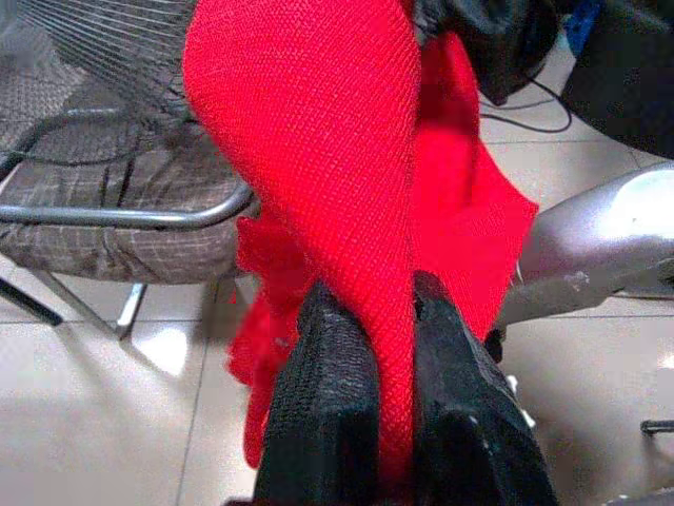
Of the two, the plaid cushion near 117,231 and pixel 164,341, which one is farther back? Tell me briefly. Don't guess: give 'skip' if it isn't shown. My answer is pixel 164,341.
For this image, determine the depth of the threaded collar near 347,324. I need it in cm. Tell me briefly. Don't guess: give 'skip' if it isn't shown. skip
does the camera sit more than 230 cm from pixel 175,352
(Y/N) N
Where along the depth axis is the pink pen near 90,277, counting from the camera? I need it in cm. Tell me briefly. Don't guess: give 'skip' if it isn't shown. skip
